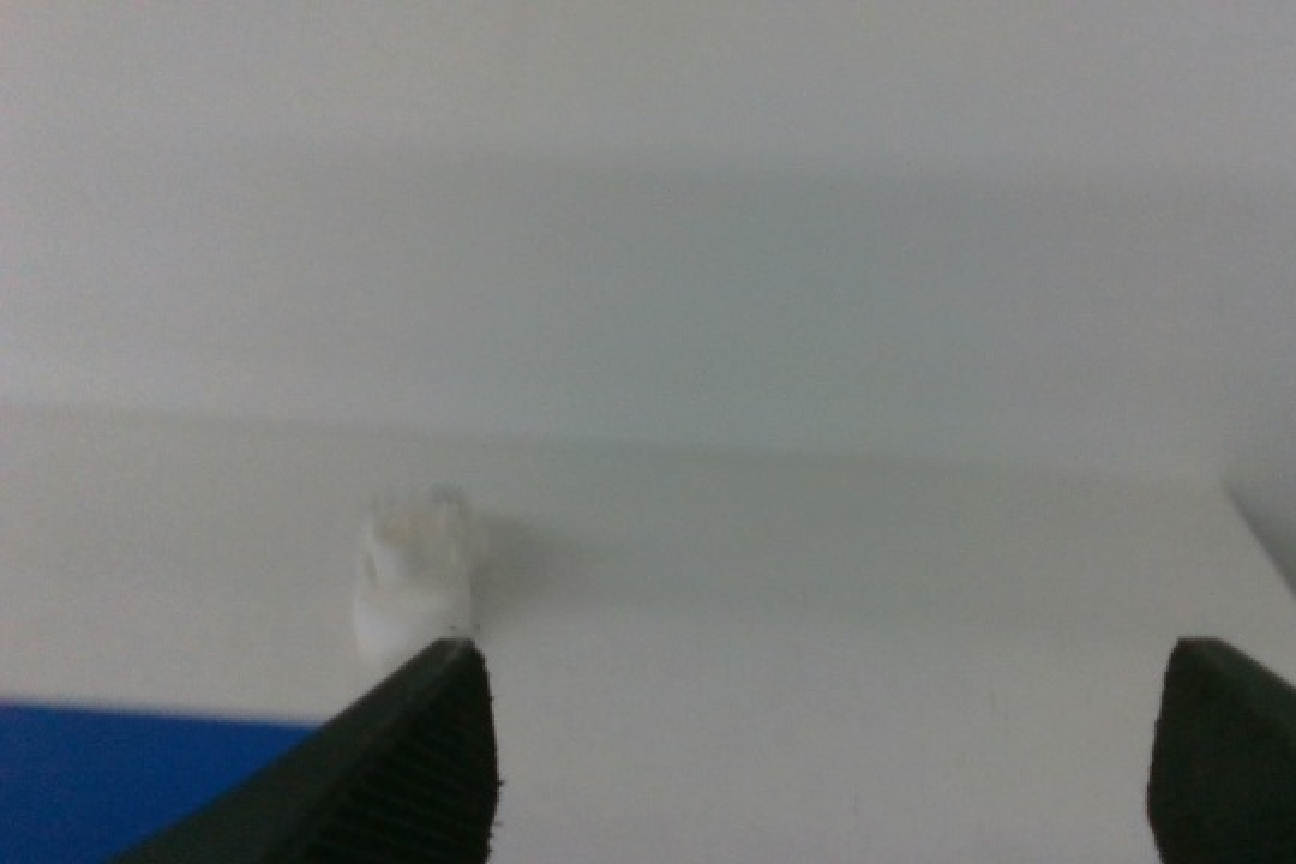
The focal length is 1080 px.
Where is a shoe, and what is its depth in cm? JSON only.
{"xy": [414, 572], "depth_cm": 46.8}
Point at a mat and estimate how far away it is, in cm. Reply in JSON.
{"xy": [145, 769], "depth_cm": 38.8}
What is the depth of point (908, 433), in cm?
65.9
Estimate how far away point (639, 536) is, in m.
0.562
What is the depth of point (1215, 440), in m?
0.644
